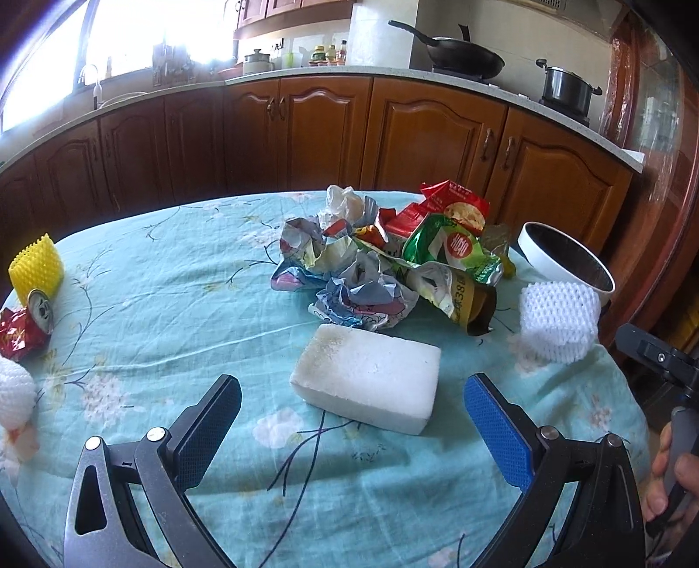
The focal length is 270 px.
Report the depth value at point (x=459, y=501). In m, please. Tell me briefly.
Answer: Somewhere near 0.122m.
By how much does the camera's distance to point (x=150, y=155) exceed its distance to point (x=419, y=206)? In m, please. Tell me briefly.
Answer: Close to 0.652m.
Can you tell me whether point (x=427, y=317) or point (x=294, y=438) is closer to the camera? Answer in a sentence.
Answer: Point (x=294, y=438) is closest.
